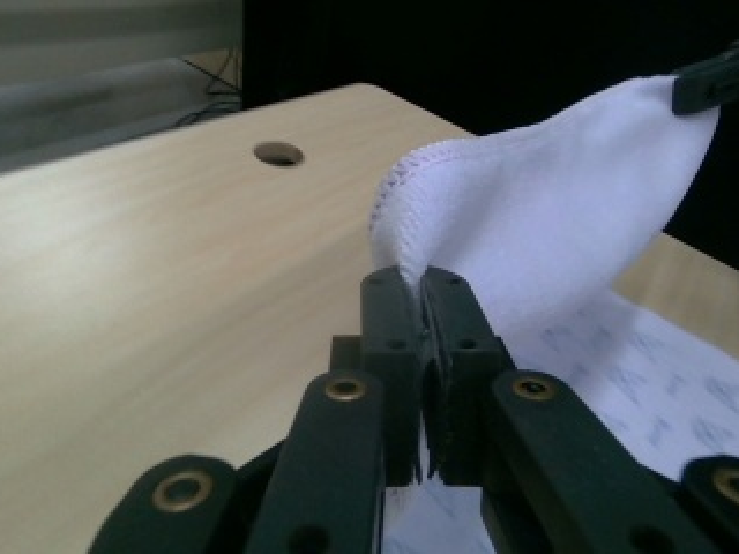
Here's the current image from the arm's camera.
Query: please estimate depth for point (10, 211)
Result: About 35.5 cm
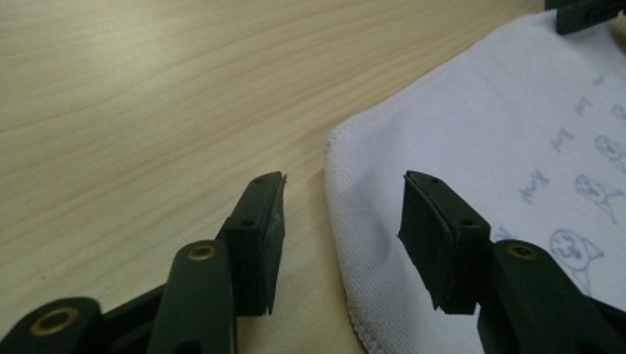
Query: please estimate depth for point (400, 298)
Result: About 9.6 cm
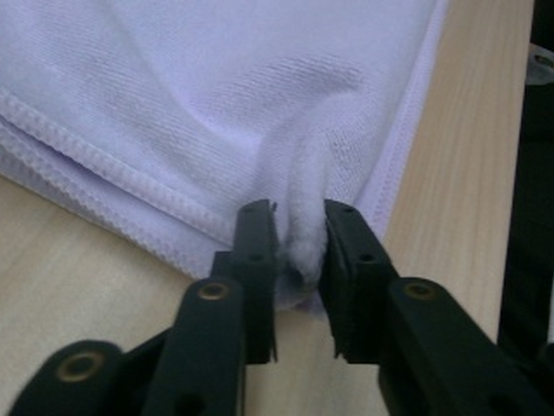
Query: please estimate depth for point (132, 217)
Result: About 9.9 cm
